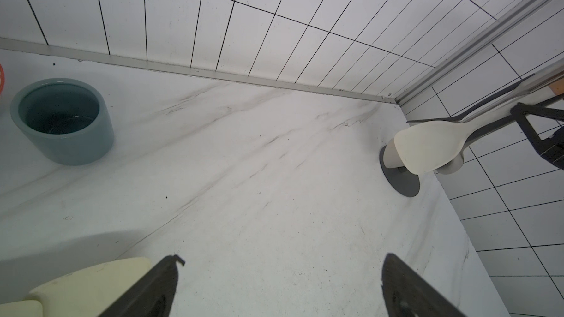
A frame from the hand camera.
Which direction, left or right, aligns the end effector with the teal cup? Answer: For alignment with the teal cup, the direction of travel is left.
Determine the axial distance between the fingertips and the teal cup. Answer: The approach depth from the fingertips to the teal cup is about 194 millimeters.
